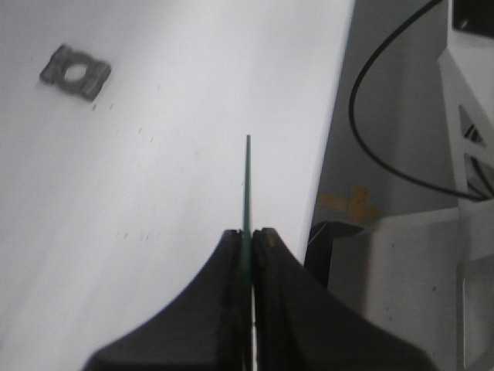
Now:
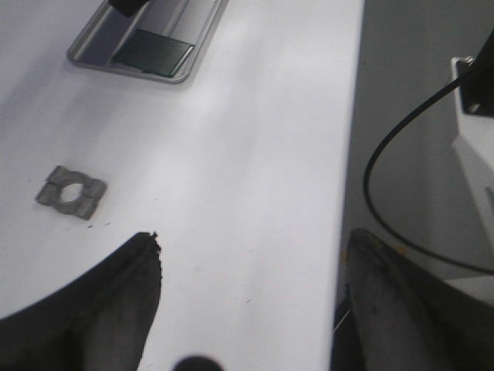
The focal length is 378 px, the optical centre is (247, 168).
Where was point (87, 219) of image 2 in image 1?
[91, 99]
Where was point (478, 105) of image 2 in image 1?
[467, 21]
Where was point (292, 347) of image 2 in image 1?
[283, 217]
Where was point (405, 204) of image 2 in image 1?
[377, 144]
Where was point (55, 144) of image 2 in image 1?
[55, 27]
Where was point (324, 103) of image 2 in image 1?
[323, 11]
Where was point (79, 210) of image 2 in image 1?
[83, 89]
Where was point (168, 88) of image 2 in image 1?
out of view
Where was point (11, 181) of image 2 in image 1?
[11, 59]
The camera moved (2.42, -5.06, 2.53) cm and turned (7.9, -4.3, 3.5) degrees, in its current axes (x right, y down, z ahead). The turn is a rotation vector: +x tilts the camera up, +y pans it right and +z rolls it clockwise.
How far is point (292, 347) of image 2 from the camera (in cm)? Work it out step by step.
Match in image 1: (283, 217)
Lens distortion: small
Corrected for the turn = (283, 217) rotated by (-7.9, 4.3, -3.5) degrees = (318, 269)
Parallax in y = 269 − 347 = -78 px
Pixels from centre = 269 − 168 = 101 px
Depth = (focal length × move down − pixels from centre × move ahead) / parallax = (378 × (-5.06) − 101 × 2.53) / (-78) = (-1912.68 − 255.53) / (-78) = -2168.21 / (-78) = 27.8 cm
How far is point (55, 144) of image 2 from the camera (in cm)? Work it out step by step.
Match in image 1: (55, 27)
Lens distortion: small
Corrected for the turn = (55, 27) rotated by (-7.9, 4.3, -3.5) degrees = (90, 98)
Parallax in y = 98 − 144 = -46 px
Pixels from centre = 98 − 168 = -70 px
Depth = (focal length × move down − pixels from centre × move ahead) / parallax = (378 × (-5.06) − (-70) × 2.53) / (-46) = (-1912.68 − (-177.1)) / (-46) = -1735.58 / (-46) = 37.7 cm
